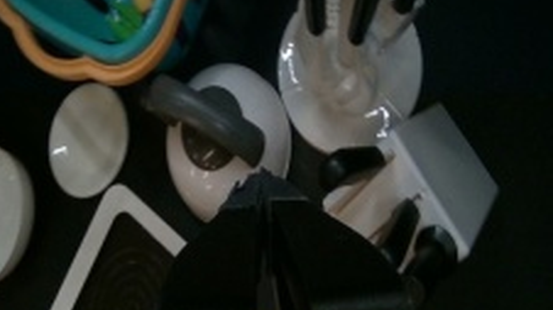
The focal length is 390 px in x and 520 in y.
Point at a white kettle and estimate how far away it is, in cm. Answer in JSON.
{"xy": [228, 123], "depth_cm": 28.6}
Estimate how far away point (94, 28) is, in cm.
39.3
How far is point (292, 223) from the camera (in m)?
0.102
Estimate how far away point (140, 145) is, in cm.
40.4
